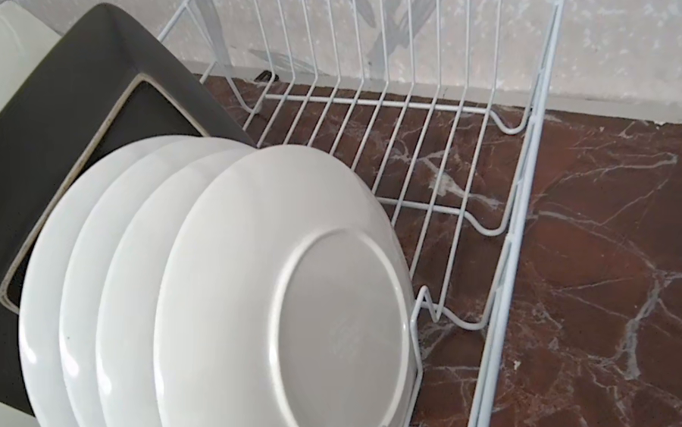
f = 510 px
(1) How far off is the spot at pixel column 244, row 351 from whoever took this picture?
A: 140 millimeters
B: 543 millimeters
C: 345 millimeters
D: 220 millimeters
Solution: D
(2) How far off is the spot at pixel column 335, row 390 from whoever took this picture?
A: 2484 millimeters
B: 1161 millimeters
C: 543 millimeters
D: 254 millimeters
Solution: D
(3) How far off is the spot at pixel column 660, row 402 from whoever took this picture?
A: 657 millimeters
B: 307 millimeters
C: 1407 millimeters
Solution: B
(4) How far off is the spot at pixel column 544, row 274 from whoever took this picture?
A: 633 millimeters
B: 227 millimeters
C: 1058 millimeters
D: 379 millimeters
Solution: D
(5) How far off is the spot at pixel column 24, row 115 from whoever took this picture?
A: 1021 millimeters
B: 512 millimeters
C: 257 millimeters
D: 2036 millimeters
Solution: C
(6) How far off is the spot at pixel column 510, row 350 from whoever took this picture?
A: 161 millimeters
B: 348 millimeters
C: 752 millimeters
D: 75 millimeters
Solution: B
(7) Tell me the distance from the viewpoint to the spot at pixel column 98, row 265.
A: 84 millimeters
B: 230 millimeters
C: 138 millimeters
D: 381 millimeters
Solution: B
